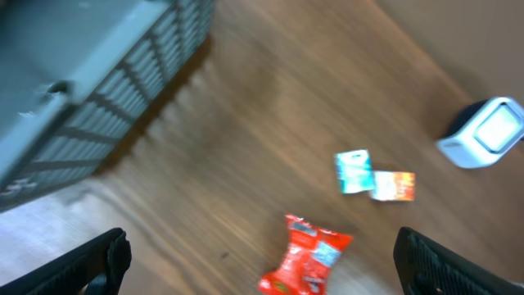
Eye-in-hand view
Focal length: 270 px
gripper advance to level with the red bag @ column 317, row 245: 9.8 inches
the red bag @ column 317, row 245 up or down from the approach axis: Down
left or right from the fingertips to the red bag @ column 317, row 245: Right
